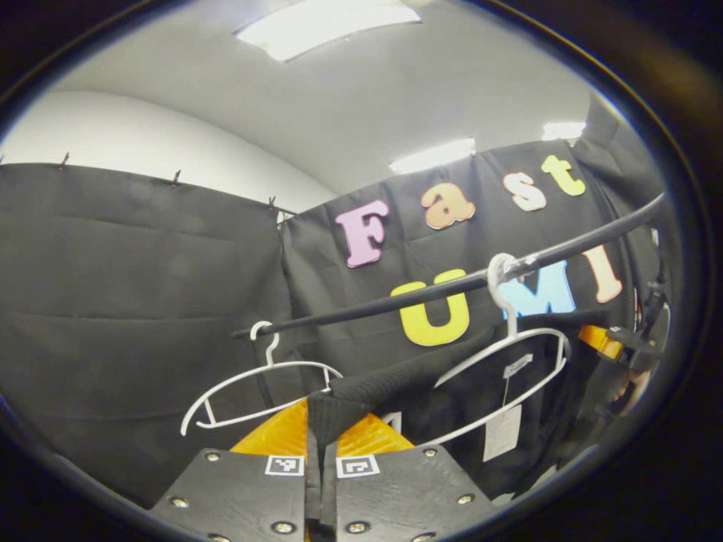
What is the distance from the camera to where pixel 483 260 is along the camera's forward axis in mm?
893

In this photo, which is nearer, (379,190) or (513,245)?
(513,245)

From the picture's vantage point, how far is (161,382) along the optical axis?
20.18 inches

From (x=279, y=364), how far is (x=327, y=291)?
2.665 feet

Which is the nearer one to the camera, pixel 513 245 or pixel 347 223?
pixel 513 245

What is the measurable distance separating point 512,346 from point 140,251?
3.591ft

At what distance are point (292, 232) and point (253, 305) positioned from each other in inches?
21.39

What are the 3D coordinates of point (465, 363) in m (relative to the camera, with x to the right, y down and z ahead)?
(0.100, 0.094, 0.193)

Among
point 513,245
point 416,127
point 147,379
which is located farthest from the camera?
point 416,127

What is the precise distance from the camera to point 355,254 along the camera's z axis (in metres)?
1.182

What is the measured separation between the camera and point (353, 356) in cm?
102.1

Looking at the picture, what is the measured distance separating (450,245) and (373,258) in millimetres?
371

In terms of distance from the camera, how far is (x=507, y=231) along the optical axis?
32.75 inches

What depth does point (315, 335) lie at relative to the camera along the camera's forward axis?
110.3 centimetres

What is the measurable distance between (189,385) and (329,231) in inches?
41.84

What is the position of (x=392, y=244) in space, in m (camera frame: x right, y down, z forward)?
(0.150, -0.142, 1.129)

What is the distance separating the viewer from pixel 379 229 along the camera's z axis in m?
1.157

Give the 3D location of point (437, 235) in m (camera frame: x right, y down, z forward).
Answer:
(0.347, -0.175, 1.036)

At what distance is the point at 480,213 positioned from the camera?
0.919 m

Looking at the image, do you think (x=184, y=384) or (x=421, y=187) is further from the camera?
(x=421, y=187)

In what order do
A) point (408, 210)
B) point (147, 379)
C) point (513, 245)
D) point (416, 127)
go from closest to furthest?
point (147, 379), point (513, 245), point (408, 210), point (416, 127)

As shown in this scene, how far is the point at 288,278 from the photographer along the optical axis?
1251 millimetres

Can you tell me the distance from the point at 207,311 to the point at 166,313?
0.178 m
